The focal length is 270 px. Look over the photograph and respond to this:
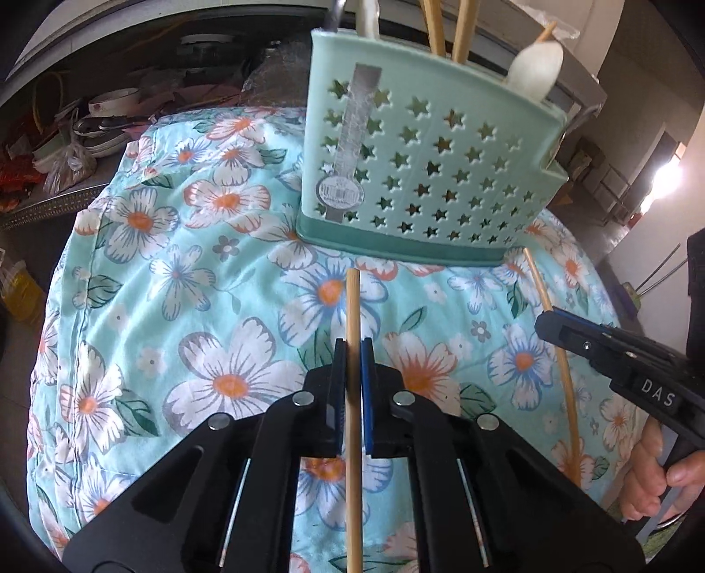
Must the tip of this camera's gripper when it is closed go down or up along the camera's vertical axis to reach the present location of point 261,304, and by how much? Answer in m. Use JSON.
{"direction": "up", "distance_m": 0.021}

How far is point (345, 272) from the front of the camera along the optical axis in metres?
0.17

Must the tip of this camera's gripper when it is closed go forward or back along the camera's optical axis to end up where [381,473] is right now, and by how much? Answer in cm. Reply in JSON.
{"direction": "back", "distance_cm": 2.0}

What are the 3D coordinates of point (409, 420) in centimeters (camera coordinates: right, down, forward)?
(1.5, 3.9, 6.7)

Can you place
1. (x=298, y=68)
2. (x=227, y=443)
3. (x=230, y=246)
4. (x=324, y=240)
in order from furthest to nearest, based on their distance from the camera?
(x=298, y=68) → (x=324, y=240) → (x=230, y=246) → (x=227, y=443)

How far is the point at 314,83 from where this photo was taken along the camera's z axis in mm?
105

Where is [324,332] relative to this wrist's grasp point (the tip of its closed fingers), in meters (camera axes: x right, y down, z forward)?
(-0.016, -0.006, 0.017)

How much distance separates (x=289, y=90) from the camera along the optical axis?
0.41m

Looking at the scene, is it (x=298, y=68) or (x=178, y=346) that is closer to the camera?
(x=178, y=346)

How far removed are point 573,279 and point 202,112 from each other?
0.54m

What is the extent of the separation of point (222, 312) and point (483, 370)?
16.6 cm

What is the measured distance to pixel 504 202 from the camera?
0.15m

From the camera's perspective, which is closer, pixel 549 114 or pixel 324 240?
pixel 549 114

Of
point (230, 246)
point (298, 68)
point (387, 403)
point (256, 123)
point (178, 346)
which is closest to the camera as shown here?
point (387, 403)

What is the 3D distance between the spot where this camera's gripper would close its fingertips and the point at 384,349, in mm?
27

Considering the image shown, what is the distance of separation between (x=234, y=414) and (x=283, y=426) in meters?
0.07

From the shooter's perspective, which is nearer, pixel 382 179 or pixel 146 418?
pixel 146 418

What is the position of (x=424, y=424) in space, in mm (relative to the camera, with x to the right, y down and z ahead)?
(19, 38, 63)

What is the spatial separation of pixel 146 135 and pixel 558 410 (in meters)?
0.50

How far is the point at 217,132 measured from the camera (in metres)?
0.23

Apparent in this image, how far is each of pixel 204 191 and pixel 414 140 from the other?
0.16 metres

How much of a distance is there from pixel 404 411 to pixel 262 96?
530 mm

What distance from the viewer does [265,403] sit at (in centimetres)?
11.8

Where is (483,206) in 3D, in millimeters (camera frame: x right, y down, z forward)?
(84, -48, 158)

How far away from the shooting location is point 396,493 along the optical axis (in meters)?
0.10

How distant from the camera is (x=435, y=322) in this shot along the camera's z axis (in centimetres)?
16.5

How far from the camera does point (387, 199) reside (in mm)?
158
